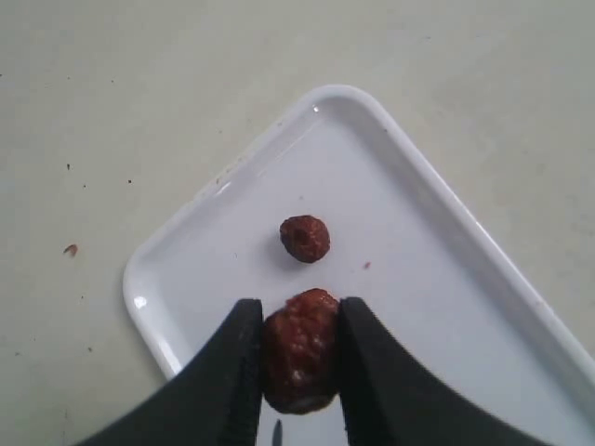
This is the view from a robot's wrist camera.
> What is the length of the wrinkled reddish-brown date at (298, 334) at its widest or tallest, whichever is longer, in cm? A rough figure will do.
Approximately 3 cm
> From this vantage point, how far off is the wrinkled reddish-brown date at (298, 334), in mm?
Approximately 105 mm
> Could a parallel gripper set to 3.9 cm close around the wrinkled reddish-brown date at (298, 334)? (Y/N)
Y
